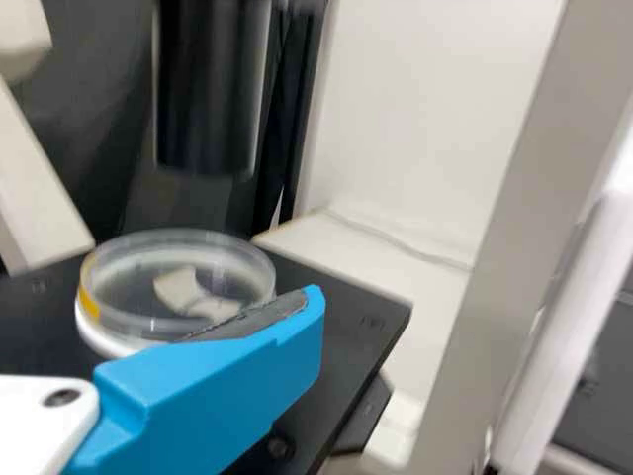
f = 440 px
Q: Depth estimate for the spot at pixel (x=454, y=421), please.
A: Estimated at 17.6 cm.
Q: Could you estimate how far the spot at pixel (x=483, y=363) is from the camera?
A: 16.3 cm or so.
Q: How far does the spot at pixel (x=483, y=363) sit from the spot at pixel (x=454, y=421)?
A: That's roughly 3.0 cm.
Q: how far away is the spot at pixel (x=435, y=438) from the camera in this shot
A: Around 18.3 cm.
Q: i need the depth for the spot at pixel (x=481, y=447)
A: 17.4 cm.
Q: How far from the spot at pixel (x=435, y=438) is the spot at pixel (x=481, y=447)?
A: About 1.8 cm apart.
